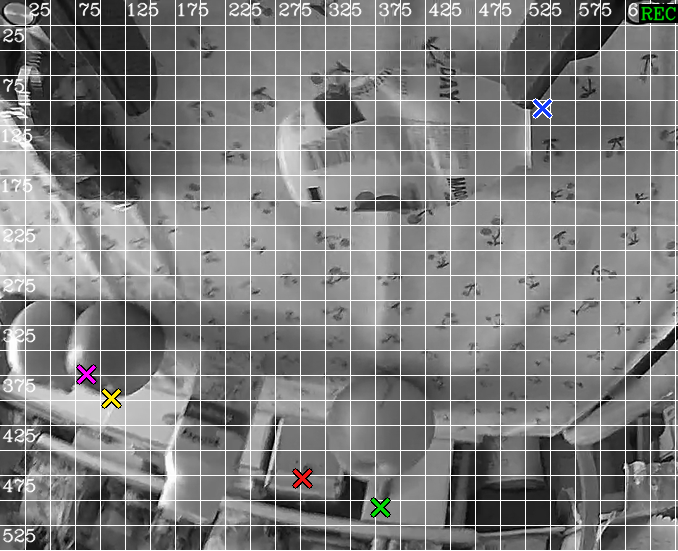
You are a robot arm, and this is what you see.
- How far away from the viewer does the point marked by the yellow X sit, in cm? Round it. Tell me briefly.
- Roughly 135 centimetres from the viewpoint.
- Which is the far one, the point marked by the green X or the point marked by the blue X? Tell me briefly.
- Probably the point marked by the green X.
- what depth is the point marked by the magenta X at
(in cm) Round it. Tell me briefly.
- 29 centimetres, roughly.
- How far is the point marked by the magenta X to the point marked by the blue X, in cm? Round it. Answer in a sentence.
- The distance is about 34 centimetres.
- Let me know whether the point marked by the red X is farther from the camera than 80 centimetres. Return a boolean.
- true
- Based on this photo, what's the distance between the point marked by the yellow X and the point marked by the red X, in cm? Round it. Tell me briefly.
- Roughly 71 centimetres in a straight line.
